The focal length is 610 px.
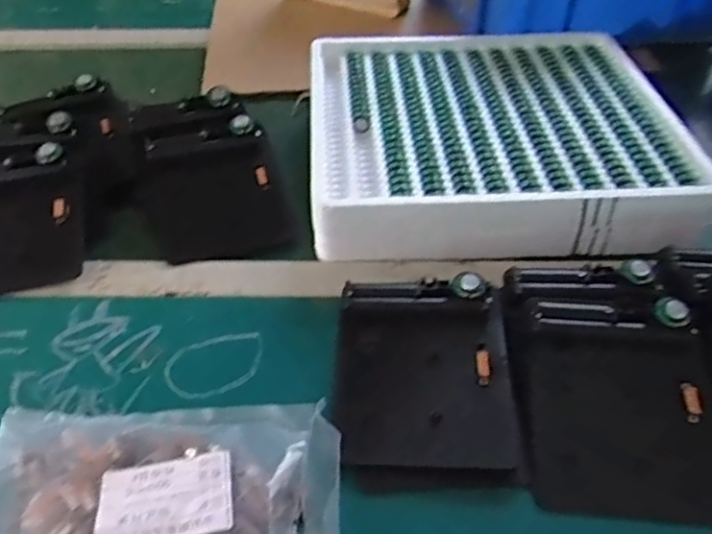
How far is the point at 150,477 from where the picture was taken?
32.9 cm

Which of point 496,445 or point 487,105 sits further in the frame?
point 487,105

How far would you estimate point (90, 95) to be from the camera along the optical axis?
1.936 feet

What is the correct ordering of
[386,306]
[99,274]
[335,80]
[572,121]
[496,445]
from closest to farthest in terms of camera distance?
[496,445]
[386,306]
[99,274]
[572,121]
[335,80]

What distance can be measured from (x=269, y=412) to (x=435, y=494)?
0.109 m

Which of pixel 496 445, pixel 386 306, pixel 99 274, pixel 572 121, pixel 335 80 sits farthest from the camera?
pixel 335 80

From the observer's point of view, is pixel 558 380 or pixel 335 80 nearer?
pixel 558 380

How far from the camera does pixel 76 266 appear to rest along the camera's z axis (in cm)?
48.5

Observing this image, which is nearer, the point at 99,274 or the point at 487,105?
the point at 99,274

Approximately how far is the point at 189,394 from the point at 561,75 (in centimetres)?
47.8

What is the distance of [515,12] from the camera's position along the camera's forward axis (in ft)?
2.416

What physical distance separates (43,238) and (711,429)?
49.7 centimetres

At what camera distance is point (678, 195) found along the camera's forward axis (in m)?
0.470

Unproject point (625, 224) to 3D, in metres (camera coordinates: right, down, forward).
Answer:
(0.211, -0.034, 0.485)

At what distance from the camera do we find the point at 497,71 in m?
0.622

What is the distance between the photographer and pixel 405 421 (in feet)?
1.218

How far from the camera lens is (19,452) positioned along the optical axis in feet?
1.160

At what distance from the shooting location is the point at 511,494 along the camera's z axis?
0.352 m

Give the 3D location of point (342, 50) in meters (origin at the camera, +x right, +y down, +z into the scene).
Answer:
(-0.014, -0.229, 0.643)

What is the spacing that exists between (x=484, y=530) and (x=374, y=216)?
23.0cm

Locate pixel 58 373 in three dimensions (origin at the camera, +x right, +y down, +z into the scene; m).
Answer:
(-0.206, 0.074, 0.415)

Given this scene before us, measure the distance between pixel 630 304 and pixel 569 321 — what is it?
0.043m

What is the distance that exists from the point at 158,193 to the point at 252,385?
0.716 ft
